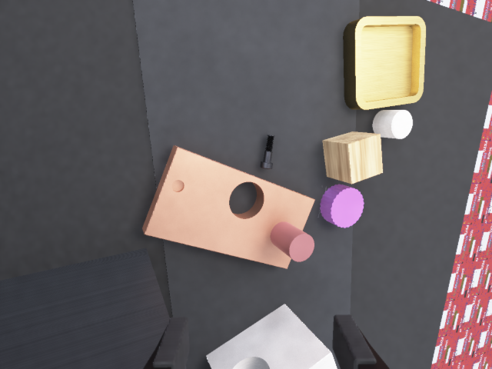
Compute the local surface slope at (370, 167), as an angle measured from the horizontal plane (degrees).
0°
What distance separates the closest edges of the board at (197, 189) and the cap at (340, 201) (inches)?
0.8 inches
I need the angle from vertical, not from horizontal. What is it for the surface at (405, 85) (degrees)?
90°
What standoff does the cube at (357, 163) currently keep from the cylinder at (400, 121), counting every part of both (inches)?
1.2 inches
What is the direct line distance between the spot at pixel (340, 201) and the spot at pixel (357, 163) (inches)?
2.0 inches
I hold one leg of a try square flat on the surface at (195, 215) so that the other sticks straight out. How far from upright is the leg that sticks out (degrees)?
0°
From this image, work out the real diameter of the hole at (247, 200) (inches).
1.5 inches
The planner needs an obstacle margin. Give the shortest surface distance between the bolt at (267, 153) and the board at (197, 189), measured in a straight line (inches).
0.4 inches
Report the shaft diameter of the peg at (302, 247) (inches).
1.1 inches
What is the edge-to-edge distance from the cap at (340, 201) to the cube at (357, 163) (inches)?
0.5 inches
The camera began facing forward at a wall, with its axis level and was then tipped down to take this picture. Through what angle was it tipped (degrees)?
63°
